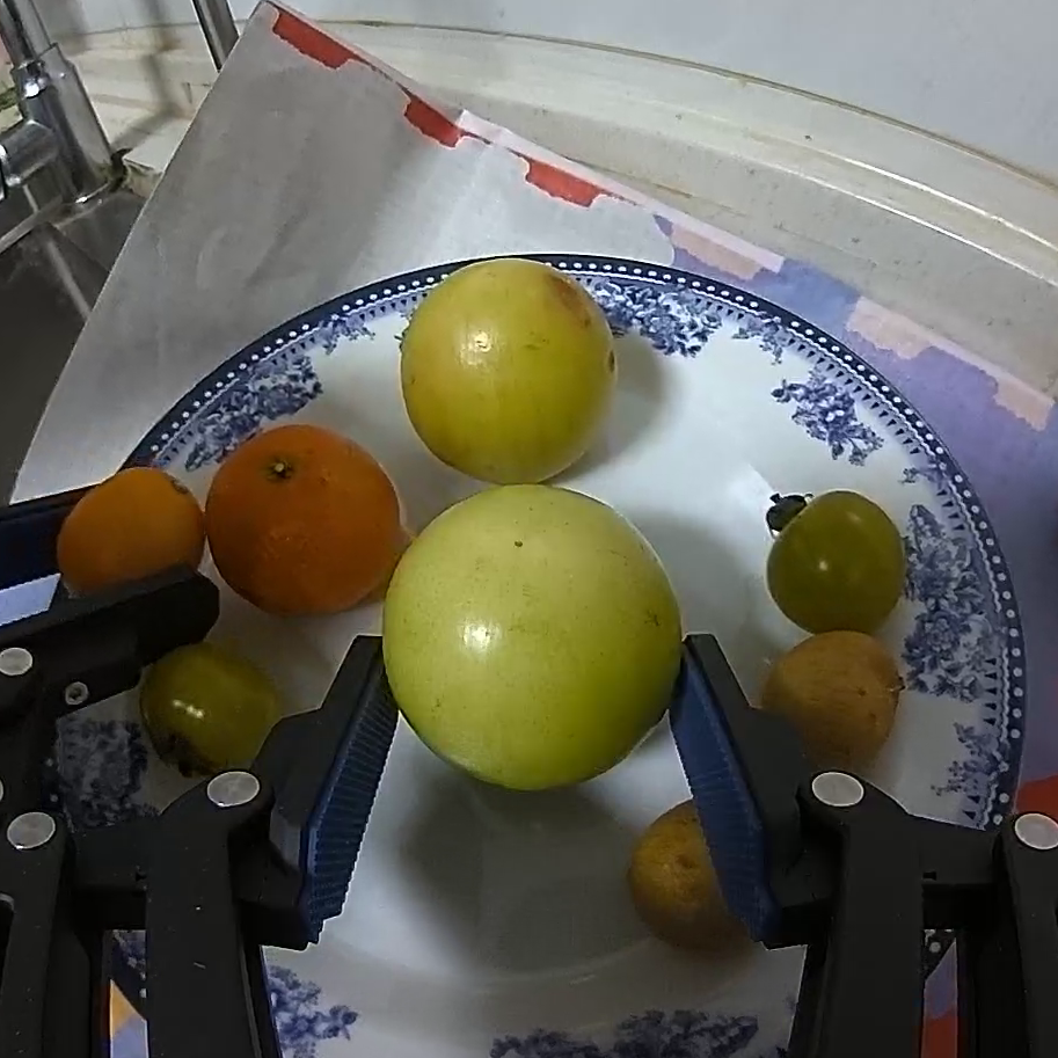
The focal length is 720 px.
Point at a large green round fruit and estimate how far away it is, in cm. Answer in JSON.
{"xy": [532, 633], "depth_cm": 9.6}
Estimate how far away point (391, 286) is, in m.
0.21
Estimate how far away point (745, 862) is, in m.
0.07
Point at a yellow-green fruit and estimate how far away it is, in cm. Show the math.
Position in the image: (506, 350)
Edges: (401, 371), (614, 371)
Size in pixels = 614 - 401 = 213 px
Physical size ≈ 4.6 cm
Depth = focal length × physical size / size in pixels = 720 × 4.6 / 213 = 15.5 cm
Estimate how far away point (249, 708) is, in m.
0.12
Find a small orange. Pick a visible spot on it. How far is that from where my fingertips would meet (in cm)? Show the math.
Where the fingertips would meet: at (539, 657), depth ≈ 12.9 cm
Small orange: at (306, 533), depth ≈ 13.5 cm
Forward = object depth - fingertip depth = 13.5 - 12.9 = 0.6 cm
Right of the fingertips ≈ -4.5 cm
Down from the fingertips ≈ -2.2 cm
Total distance = √(forward² + right² + down²) = √(0.6² + (-4.5)² + (-2.2)²) = 5.0 cm
